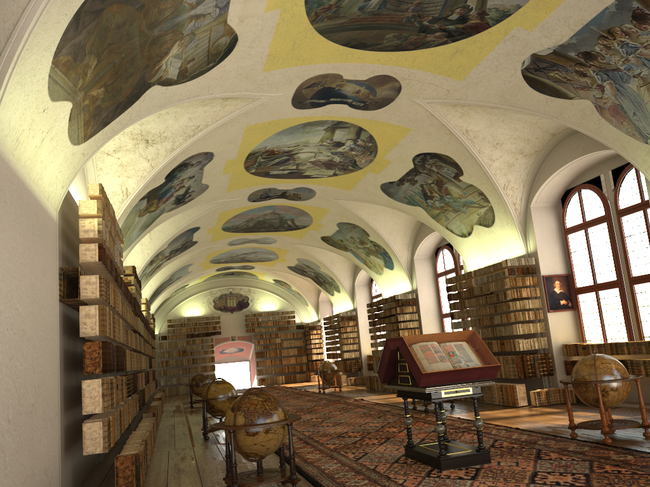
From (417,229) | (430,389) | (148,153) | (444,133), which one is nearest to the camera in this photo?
(430,389)

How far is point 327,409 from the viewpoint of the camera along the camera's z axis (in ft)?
58.7

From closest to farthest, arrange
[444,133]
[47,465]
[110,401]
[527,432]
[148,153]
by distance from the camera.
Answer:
1. [47,465]
2. [110,401]
3. [527,432]
4. [148,153]
5. [444,133]

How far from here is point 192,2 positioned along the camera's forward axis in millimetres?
7475

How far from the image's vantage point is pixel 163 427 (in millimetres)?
17398

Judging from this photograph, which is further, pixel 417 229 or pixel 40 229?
pixel 417 229

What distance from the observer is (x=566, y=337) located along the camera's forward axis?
14942 mm

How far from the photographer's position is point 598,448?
8.57m

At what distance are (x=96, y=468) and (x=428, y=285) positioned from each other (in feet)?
48.9

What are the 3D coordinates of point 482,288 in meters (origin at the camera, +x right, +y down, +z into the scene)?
(4.53, 0.98, 16.18)

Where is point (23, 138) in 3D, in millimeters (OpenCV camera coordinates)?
(-3269, -1263, 6109)

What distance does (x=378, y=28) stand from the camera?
1017cm

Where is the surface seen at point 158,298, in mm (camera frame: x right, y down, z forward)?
(-10316, 2702, 34843)

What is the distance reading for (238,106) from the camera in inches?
471

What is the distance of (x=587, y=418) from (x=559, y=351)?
344 centimetres

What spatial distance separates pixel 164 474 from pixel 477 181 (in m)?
10.7

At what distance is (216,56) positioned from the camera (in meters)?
9.34

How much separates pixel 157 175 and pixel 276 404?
7089 mm

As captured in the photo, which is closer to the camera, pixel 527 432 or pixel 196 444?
pixel 527 432

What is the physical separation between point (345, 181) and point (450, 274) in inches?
245

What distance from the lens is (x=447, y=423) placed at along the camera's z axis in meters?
12.6

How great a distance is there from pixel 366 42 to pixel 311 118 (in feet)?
11.3
